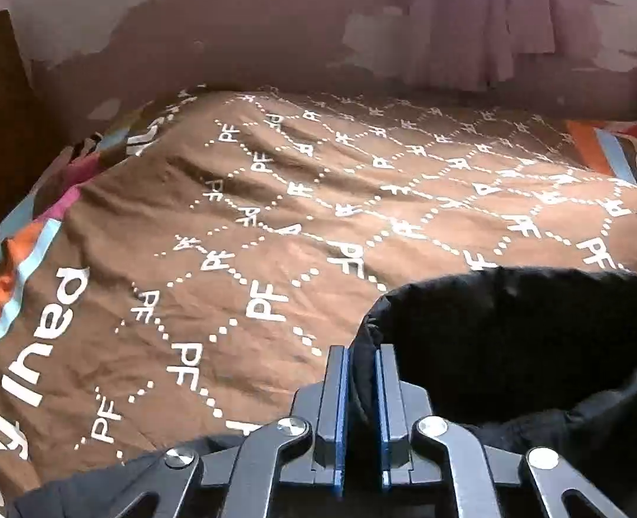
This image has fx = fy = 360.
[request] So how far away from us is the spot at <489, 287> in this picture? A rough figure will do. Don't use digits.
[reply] fourteen centimetres
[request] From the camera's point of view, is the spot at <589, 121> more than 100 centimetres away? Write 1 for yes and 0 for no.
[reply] 0
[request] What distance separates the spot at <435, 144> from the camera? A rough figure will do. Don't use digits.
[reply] fifty centimetres
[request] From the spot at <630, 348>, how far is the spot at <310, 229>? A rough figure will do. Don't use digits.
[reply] twenty-five centimetres
